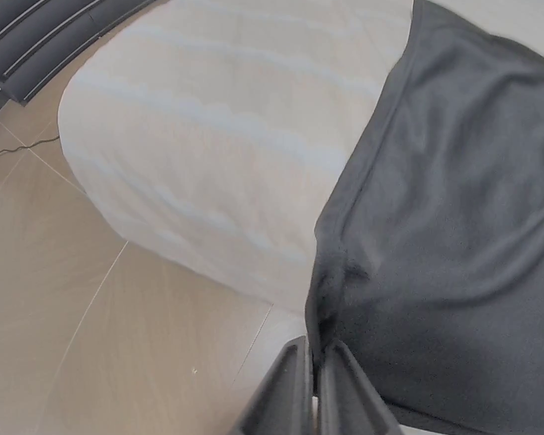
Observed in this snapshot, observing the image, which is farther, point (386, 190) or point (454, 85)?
point (454, 85)

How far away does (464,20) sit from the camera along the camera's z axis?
0.657 ft

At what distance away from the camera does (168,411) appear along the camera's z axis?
1.532 ft

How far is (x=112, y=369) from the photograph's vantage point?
0.51 metres

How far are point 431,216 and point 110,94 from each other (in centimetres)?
27.3

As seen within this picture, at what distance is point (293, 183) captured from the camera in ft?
0.50

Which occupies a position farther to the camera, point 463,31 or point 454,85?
point 463,31

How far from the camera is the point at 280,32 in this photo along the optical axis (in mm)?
217

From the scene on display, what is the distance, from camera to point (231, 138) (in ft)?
0.55

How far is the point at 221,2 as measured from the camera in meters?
0.26

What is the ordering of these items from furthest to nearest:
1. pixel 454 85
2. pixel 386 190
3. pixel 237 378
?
pixel 237 378, pixel 454 85, pixel 386 190

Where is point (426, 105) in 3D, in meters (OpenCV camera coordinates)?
(0.108, -0.081, 0.153)

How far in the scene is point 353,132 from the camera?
156 millimetres

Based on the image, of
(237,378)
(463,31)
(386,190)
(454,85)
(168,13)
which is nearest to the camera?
(386,190)

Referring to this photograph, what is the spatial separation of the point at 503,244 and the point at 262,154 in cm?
14.8

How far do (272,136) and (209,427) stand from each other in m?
0.58

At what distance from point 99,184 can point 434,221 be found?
0.31m

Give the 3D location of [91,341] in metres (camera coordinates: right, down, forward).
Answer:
(-0.452, 0.301, 0.545)

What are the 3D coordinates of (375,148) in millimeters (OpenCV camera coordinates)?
(63, -43, 148)

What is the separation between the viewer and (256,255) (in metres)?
0.20

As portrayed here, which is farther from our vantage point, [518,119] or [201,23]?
[201,23]

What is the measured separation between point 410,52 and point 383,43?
0.03 m

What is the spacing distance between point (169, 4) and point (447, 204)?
0.38 metres
